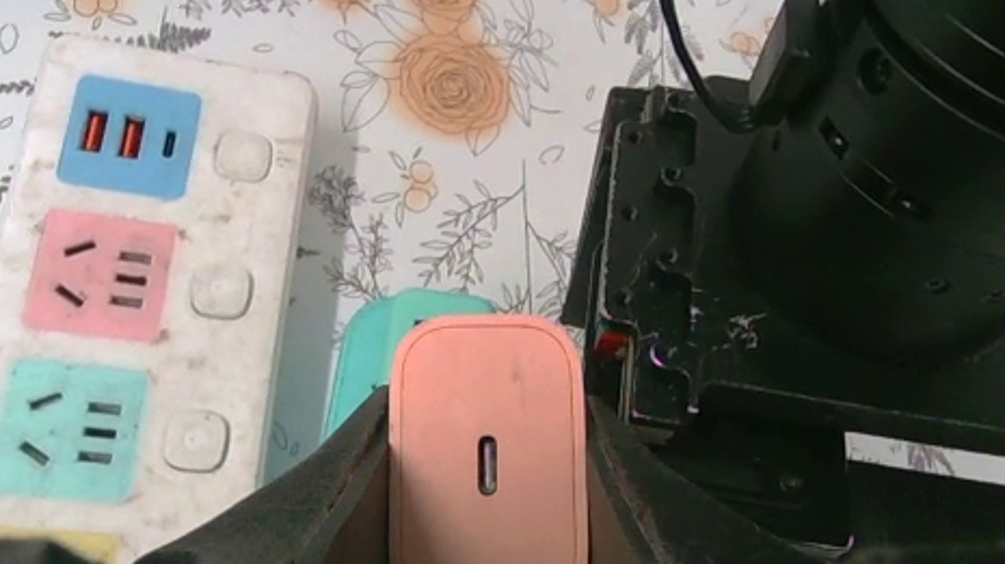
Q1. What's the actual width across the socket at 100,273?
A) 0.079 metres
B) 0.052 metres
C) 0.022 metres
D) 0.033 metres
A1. D

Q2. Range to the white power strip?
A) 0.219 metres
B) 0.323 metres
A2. A

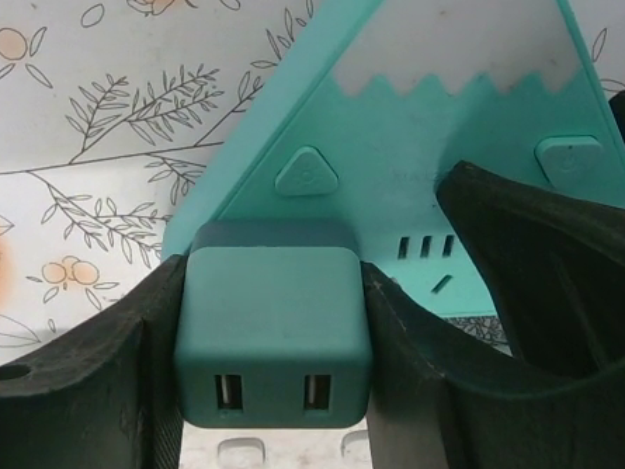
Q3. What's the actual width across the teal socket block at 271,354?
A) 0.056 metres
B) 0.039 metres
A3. B

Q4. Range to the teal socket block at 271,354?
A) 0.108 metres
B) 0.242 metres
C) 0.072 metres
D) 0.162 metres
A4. A

